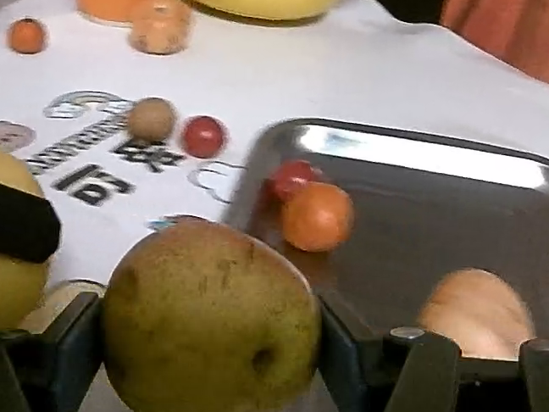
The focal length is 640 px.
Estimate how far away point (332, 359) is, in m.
0.115
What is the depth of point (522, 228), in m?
0.314
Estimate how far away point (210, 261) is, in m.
0.121
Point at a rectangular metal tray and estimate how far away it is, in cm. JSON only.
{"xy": [439, 206], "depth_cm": 33.0}
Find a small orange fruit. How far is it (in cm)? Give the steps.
Pixel: (317, 218)
Opposite edges: (281, 217), (352, 217)
Size in the image = 352 - 281 = 71 px
Real size ~ 3.2 cm
Distance from the camera = focal length * real size / size in the image = 640 * 3.2 / 71 = 28.8 cm
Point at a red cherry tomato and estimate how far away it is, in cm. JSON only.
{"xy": [203, 133], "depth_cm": 34.9}
